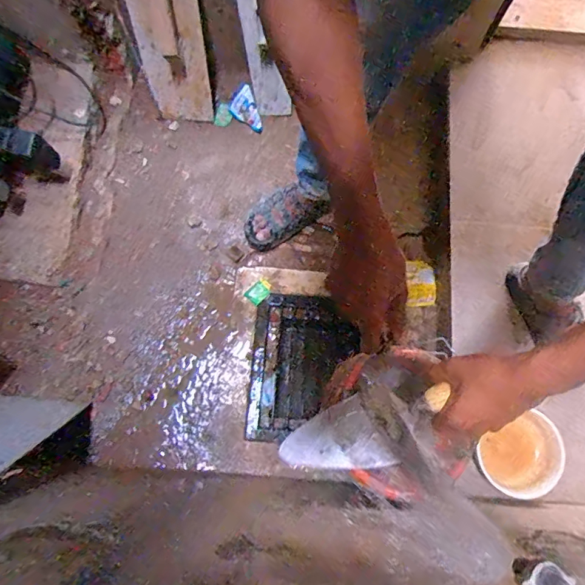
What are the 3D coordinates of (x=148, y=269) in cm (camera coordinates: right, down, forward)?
(-34.5, -5.5, 104.6)

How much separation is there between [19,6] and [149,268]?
1.958 ft

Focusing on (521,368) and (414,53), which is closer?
(521,368)

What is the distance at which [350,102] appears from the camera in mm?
995

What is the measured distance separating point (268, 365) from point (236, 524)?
340 mm

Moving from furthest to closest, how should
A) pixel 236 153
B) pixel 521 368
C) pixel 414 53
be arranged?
1. pixel 236 153
2. pixel 414 53
3. pixel 521 368

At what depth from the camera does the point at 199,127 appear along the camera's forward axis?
3.782 feet

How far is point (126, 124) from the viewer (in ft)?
3.715

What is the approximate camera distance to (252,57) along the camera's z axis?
1.052 metres

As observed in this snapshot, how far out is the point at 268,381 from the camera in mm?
1021

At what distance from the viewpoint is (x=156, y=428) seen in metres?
0.965

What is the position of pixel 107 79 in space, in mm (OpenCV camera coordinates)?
(-473, -546, 1113)

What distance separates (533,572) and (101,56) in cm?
125.7

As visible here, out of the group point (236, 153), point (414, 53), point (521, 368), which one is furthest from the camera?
point (236, 153)

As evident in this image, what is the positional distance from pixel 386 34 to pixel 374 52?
0.137ft

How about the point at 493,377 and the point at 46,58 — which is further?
the point at 46,58

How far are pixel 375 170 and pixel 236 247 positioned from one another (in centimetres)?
38.7

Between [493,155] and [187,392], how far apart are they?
92.7cm

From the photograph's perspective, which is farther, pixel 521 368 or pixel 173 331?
pixel 173 331

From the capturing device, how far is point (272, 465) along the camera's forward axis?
95.8 cm

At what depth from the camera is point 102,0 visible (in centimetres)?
92.8

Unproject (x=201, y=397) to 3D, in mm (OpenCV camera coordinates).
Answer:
(-209, 239, 994)

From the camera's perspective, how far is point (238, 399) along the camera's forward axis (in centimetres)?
100.0
